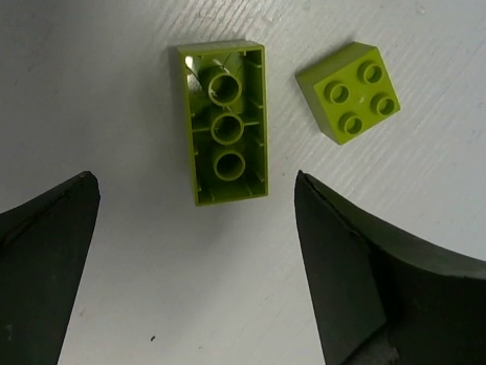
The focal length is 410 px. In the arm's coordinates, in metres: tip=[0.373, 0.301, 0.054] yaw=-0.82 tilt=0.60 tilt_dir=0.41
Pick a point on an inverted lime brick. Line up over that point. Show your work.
Inverted lime brick: at (223, 123)
Where the gripper would land: (186, 159)
Error right in the image: about 0.017 m
Error up in the image: about 0.013 m
Image right, in the arm's axes = (cos(yaw), sin(yaw)) = (cos(-0.82), sin(-0.82)) = (0.682, -0.731)
Image up, in the arm's axes = (-sin(yaw), cos(yaw)) = (0.731, 0.682)
Move = error right * image right + error up * image up = 0.017 * (0.682, -0.731) + 0.013 * (0.731, 0.682) = (0.021, -0.004) m
Target = tip + move = (0.373, 0.301) + (0.021, -0.004) = (0.394, 0.297) m
Distance to move = sqrt(0.021^2 + (-0.004)^2) = 0.021 m
Lined up already (within 0.02 m)? 0.021 >= 0.02, so no
